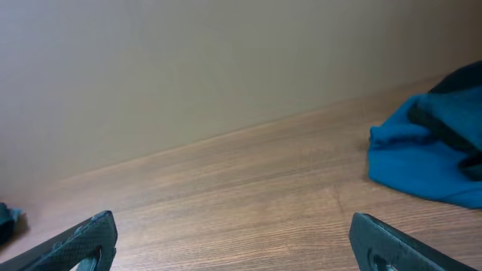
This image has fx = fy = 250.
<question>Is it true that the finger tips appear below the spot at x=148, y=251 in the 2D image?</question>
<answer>No.</answer>
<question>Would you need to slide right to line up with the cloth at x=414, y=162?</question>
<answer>Yes.</answer>
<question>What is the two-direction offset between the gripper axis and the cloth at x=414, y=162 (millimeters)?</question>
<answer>Right: 240 mm / down: 102 mm.</answer>
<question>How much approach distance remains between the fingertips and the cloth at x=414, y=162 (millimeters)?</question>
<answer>About 217 mm.</answer>
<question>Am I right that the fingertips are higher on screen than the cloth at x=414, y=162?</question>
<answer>No.</answer>
